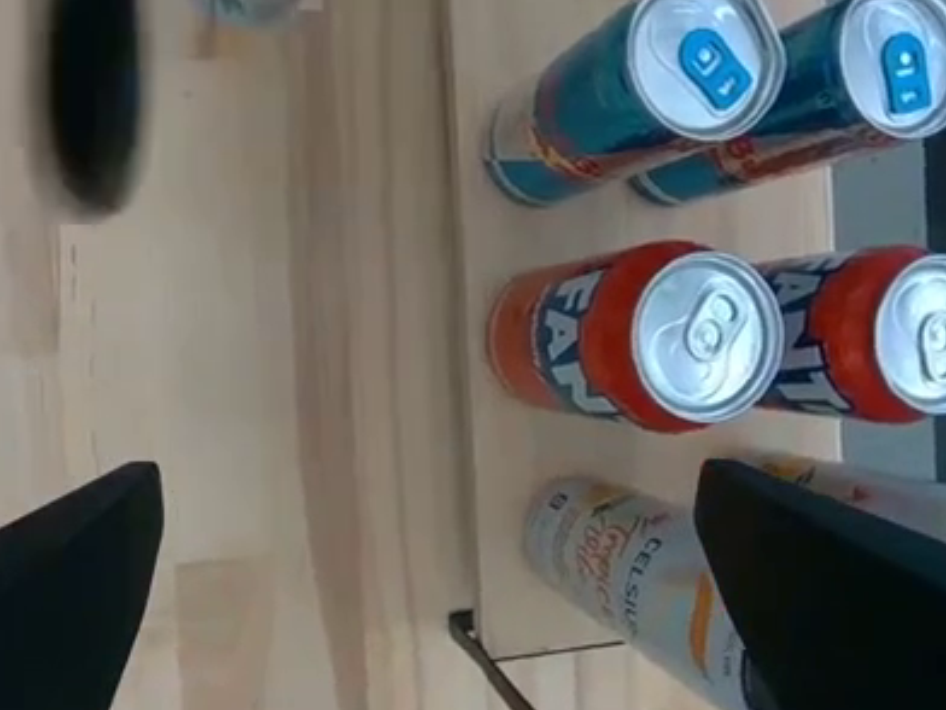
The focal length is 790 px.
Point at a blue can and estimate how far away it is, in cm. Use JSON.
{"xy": [884, 49], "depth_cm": 24.8}
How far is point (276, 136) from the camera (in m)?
0.387
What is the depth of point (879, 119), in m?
0.250
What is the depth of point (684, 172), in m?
0.334
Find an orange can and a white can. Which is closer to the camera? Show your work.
Orange can: at (638, 334), depth ≈ 24.6 cm
White can: at (609, 542), depth ≈ 29.7 cm
Comparison: 24.6 < 29.7
Closer to the camera: orange can
